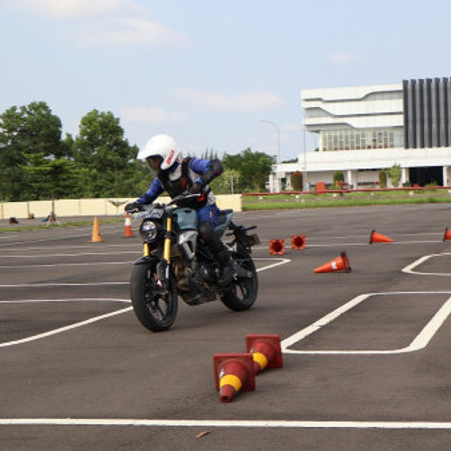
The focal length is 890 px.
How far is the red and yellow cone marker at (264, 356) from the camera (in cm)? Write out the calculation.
Edge pixels: (258, 334), (258, 373)
True size across the line of sight: about 29.2 cm
Size in pixels = 373 - 334 = 39 px
Distance = focal length * true size / size in pixels = 890 * 29.2 / 39 = 666.4 cm
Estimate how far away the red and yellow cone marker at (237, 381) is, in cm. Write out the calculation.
Edge pixels: (228, 353), (228, 402)
True size across the line of sight: about 31.8 cm
Size in pixels = 402 - 353 = 49 px
Distance = focal length * true size / size in pixels = 890 * 31.8 / 49 = 577.6 cm
